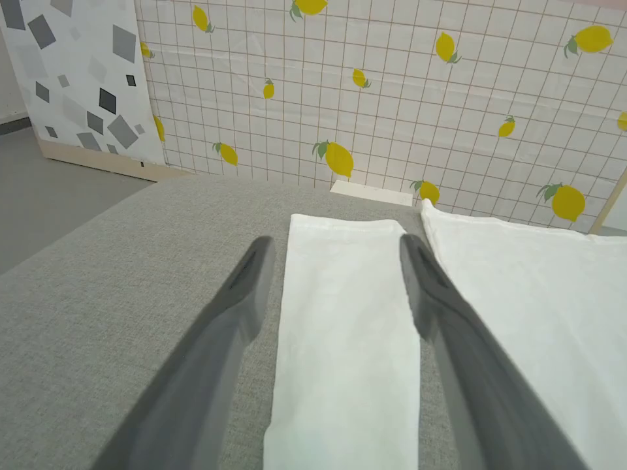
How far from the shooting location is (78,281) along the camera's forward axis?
0.24 metres

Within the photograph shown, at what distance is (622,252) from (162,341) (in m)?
0.44

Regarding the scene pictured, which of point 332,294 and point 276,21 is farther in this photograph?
point 276,21

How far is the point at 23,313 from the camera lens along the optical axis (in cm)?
21.7

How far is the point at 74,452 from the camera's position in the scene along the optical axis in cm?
15.0

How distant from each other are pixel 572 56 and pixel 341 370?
0.82 metres

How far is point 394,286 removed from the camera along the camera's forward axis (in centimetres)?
24.9

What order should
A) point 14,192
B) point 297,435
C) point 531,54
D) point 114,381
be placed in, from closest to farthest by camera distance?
point 297,435 → point 114,381 → point 531,54 → point 14,192

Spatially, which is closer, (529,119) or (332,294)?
(332,294)

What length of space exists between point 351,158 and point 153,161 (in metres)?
0.68

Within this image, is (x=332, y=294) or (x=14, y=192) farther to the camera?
(x=14, y=192)

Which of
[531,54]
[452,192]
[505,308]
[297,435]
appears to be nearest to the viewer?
[297,435]

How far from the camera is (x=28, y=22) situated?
0.93m

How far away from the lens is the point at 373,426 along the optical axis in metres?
0.16

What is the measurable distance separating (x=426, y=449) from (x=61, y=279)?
27.1 centimetres

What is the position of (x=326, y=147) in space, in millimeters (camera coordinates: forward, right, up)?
(894, 36, 248)

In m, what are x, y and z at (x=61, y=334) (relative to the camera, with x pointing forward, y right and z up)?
(0.204, -0.158, -0.063)

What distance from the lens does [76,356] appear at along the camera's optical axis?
192 millimetres

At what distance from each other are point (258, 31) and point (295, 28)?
0.321 feet

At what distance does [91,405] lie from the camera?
16.8cm

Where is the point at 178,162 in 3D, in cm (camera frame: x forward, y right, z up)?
(107.3, -44.8, 24.1)

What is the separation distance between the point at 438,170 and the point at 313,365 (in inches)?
30.30

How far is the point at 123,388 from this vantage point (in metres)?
0.18
